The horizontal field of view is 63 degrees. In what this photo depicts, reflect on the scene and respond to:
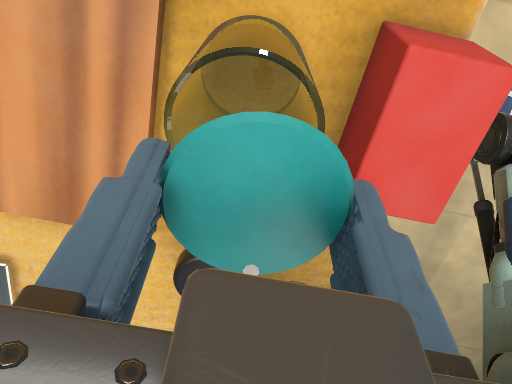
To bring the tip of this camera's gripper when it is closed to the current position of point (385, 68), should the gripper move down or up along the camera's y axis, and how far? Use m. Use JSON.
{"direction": "up", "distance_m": 0.068}

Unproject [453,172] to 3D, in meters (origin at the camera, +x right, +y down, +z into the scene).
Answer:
(0.114, -0.011, 0.242)

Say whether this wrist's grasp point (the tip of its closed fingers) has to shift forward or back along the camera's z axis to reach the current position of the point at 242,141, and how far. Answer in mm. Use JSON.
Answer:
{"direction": "back", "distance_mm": 32}

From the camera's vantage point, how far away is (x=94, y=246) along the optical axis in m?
0.097

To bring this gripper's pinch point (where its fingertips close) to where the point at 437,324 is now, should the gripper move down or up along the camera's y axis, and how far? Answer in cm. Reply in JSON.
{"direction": "down", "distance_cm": 3.2}

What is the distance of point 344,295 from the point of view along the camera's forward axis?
0.057 metres

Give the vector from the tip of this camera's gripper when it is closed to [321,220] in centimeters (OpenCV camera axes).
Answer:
(2.3, 1.0, -1.5)

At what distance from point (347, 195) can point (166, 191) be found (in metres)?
0.059

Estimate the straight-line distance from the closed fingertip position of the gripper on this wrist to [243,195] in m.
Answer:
0.023

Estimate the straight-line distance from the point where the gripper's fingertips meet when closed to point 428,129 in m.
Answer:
0.122

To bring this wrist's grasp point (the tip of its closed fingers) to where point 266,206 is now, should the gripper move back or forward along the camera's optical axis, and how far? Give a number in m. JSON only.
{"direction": "back", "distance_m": 0.021}

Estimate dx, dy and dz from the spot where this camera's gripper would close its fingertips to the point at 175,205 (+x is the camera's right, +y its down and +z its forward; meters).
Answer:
(-0.026, 0.005, -0.019)

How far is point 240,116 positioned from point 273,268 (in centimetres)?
6.1

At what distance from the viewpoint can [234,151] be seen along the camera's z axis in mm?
128

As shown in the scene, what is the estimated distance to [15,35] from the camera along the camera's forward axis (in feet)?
0.815

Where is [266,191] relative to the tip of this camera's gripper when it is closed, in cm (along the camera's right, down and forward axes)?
(0.4, 0.0, -2.3)

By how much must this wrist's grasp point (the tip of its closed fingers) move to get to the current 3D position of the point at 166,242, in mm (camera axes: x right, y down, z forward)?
(-75, 43, 197)

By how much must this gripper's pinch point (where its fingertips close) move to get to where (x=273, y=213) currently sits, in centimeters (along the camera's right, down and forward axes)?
(0.6, 0.7, -1.9)

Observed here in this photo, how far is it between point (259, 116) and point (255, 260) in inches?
2.18

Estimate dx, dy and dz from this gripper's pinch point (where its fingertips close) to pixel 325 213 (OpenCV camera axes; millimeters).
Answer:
(24, 8, -17)
